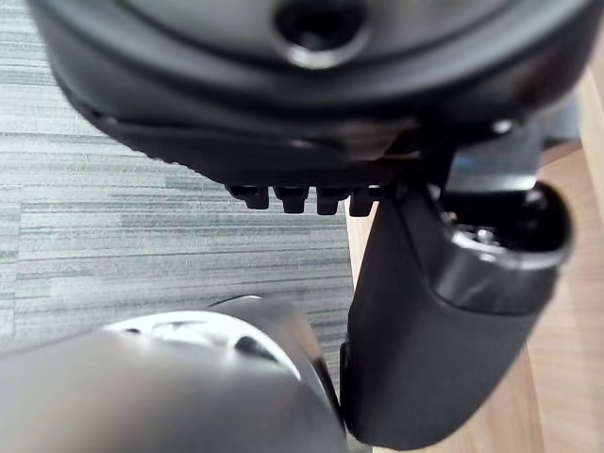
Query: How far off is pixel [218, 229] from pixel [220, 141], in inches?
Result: About 20.8 inches.
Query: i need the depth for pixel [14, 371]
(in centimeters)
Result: About 6.5 centimeters.
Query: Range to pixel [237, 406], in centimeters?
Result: About 6.4 centimeters.
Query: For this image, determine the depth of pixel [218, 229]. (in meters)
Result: About 0.552 meters.
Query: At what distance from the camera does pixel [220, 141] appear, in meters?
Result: About 0.051 meters.
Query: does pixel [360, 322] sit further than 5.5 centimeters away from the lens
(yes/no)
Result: Yes.
